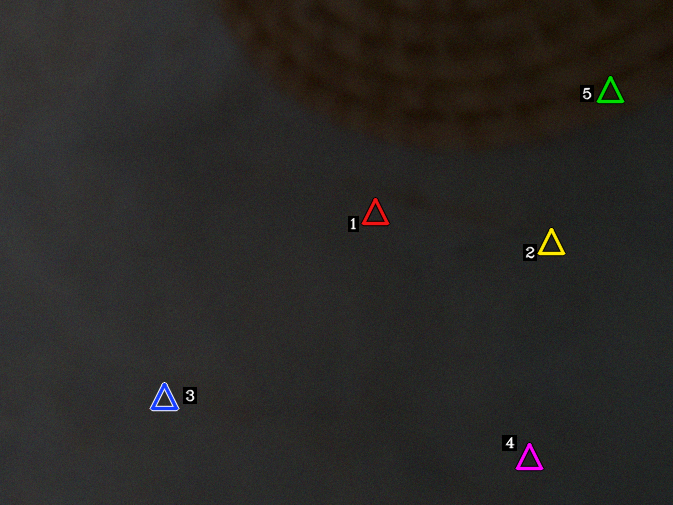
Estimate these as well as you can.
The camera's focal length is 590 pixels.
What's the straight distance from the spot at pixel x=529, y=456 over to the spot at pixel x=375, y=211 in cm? Around 4.6 cm, point to point.
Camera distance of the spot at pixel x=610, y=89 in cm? About 10.2 cm from the camera.
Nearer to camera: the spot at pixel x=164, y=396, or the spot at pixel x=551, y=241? The spot at pixel x=551, y=241 is closest.
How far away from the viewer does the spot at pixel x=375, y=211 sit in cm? The depth is 11.7 cm.
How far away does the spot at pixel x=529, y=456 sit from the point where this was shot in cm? It's roughly 11.6 cm from the lens.
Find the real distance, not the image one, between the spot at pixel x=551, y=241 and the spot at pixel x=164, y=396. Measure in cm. 8.4 cm
